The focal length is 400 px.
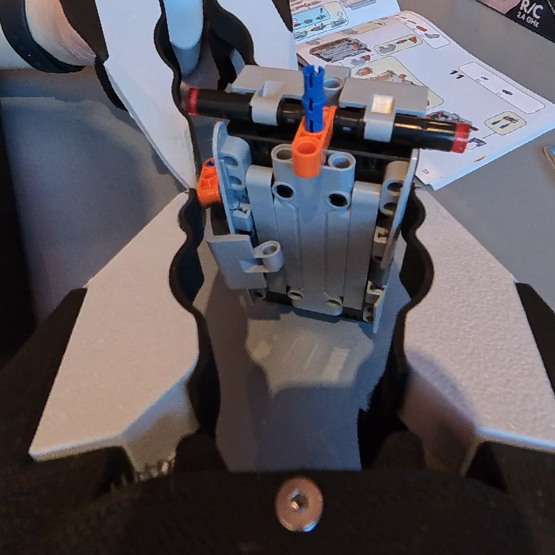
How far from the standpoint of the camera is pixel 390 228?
116 mm

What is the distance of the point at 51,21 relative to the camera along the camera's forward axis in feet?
0.780

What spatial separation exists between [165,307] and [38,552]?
43 mm

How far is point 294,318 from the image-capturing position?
0.198 meters

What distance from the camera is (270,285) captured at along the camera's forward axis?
0.159 m

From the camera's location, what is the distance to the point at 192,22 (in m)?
0.192

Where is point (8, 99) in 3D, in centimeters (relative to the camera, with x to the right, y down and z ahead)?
(-20.7, -14.1, 31.4)

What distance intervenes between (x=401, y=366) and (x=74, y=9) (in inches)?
7.08

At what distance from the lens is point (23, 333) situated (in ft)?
0.644

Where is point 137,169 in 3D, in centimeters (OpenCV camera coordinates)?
(-8.9, -7.2, 26.1)

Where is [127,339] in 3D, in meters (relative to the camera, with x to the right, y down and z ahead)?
(-0.028, 0.011, 0.082)

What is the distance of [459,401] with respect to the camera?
67 mm

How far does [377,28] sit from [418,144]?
283mm

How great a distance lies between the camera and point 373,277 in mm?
139

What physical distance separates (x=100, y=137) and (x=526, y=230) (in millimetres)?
279

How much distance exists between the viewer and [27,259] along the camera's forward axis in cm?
23.3
